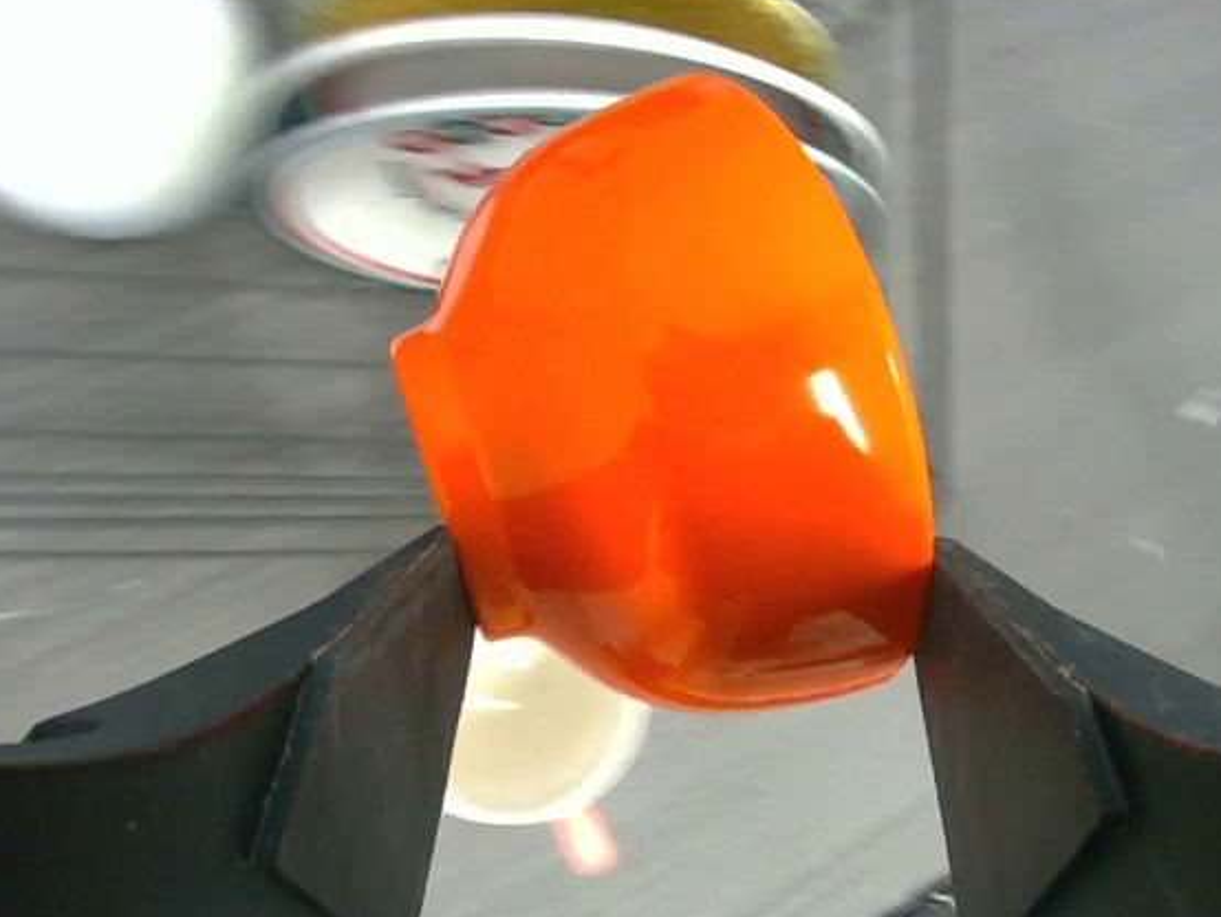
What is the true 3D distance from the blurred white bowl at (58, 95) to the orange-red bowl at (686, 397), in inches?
12.6 in

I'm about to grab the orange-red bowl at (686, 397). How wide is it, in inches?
2.6 in

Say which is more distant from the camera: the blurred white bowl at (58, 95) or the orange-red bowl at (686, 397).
the blurred white bowl

